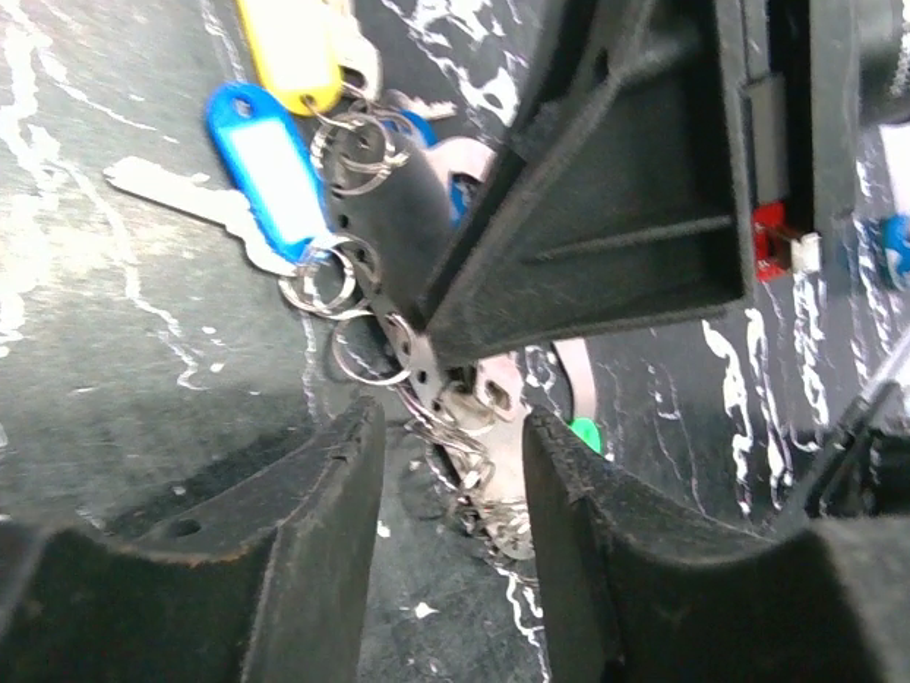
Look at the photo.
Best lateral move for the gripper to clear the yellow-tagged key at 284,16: right.
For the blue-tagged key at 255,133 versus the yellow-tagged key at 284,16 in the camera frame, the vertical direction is down.
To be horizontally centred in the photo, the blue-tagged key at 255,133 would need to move right.
